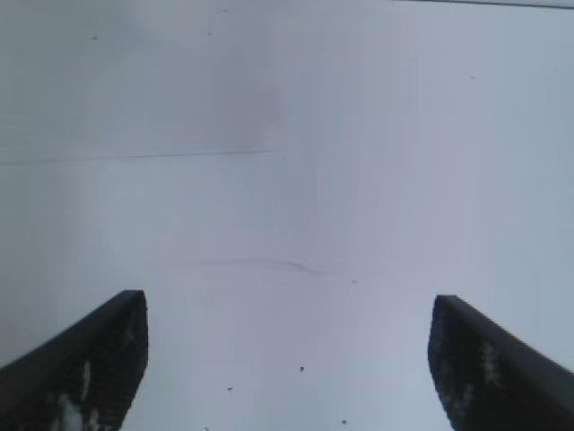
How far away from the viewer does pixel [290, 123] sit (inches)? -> 11.6 inches
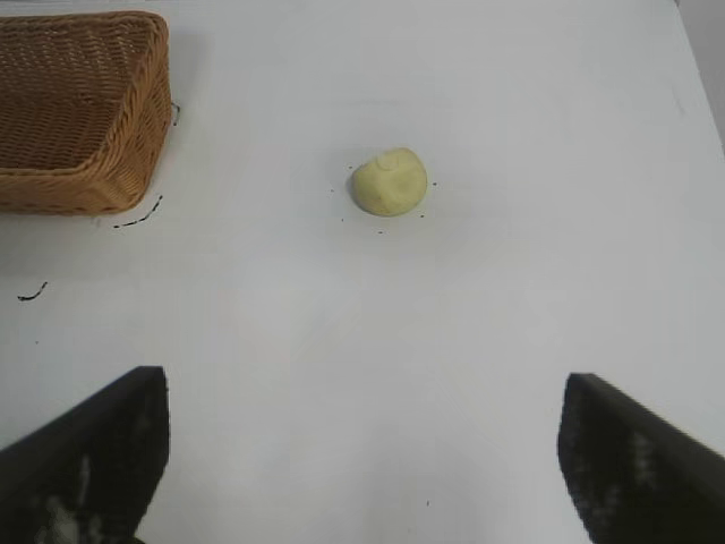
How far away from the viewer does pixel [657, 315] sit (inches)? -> 16.9 inches
